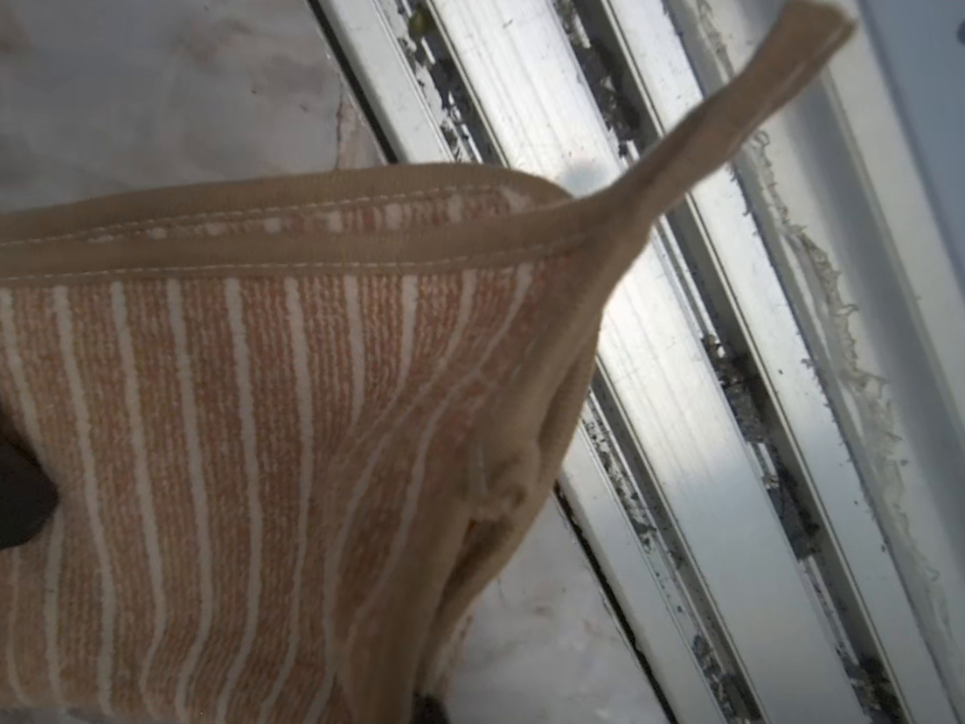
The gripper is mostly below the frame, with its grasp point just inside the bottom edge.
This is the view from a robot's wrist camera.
Q: Distance and direction, both horizontal and vertical, from the gripper's aim to the cloth at pixel (288, 367)?
A: 2.6 cm to the left, then 3.3 cm up
Q: Looking down the gripper's axis, how far ahead of the tips is the cloth at pixel (288, 367)?
A: 5.5 cm
